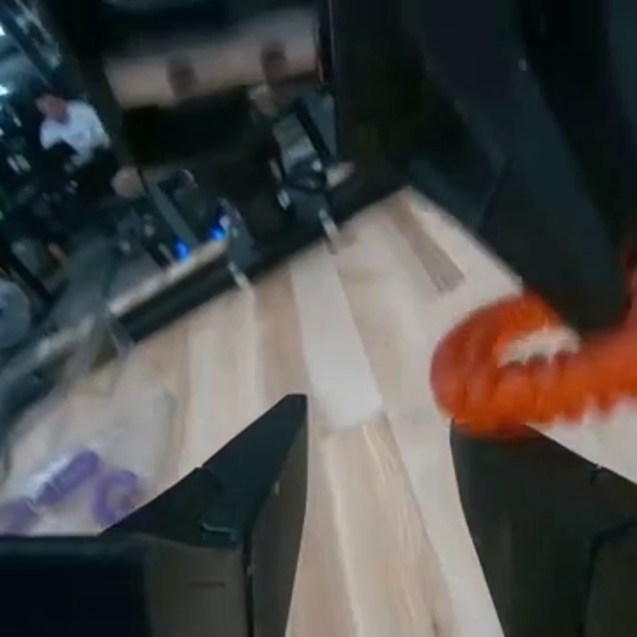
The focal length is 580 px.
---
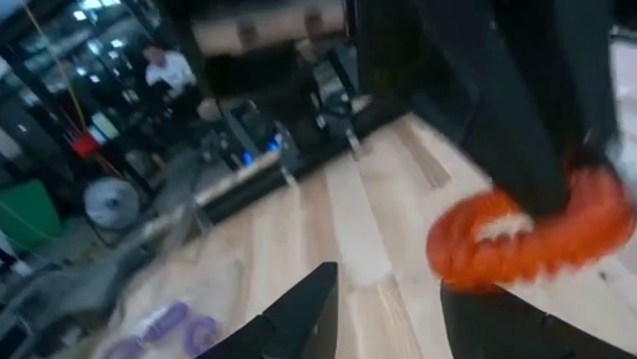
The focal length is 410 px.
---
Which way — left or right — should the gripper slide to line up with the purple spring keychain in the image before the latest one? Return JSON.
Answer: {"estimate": "left"}
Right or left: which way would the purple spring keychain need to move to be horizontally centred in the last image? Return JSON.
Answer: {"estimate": "right"}
